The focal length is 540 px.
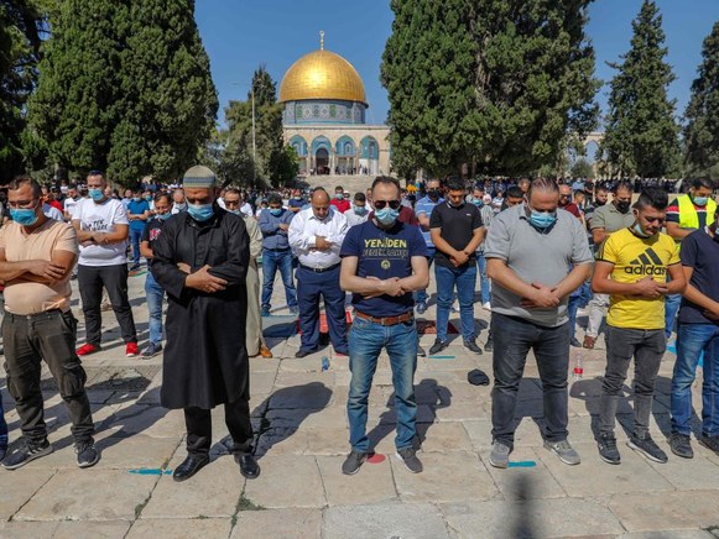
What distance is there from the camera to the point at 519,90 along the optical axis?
23.1 meters

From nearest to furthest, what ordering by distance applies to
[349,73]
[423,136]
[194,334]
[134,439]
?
[194,334], [134,439], [423,136], [349,73]

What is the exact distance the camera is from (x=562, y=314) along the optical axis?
12.3 ft

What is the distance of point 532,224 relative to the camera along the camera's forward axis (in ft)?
12.2

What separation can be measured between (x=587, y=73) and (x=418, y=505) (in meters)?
24.8

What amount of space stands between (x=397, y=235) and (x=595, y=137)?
72.8 meters

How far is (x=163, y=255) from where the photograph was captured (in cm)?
348

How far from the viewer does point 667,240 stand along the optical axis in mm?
3828

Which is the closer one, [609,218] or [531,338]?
[531,338]

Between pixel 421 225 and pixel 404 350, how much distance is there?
505cm

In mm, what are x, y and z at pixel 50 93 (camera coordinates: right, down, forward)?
(-12464, -7109, 21820)

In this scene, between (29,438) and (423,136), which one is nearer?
(29,438)

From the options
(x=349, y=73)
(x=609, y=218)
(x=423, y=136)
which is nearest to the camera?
(x=609, y=218)

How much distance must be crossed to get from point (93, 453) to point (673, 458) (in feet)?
13.7

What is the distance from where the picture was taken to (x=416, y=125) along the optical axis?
23698mm

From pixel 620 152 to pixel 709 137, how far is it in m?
10.8

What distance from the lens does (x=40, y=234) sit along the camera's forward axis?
12.4 ft

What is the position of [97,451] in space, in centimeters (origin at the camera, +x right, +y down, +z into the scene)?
(-190, 132, 392)

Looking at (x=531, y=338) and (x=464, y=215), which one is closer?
(x=531, y=338)

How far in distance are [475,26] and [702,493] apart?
905 inches

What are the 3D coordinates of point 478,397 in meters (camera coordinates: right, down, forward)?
(1.11, 1.19, 5.02)

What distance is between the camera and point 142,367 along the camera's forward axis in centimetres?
588

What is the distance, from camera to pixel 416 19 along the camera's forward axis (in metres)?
23.4
